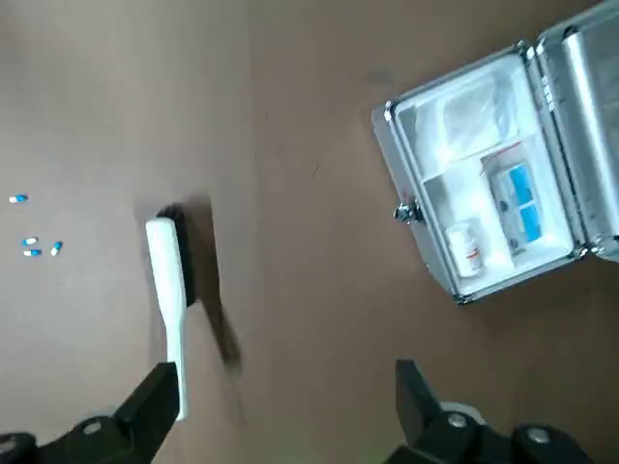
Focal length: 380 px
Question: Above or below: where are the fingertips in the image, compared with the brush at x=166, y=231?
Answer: The fingertips appear below the brush at x=166, y=231 in the image.

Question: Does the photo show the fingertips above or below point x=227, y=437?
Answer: In the photo, the fingertips are above point x=227, y=437.

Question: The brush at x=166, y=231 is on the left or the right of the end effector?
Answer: Easy: left.

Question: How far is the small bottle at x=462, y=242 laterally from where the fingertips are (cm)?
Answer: Approximately 18.3 centimeters to the right.

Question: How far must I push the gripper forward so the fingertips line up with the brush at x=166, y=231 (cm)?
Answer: Close to 33.3 centimeters.

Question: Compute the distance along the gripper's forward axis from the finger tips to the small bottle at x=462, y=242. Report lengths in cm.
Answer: 28.1 centimeters.

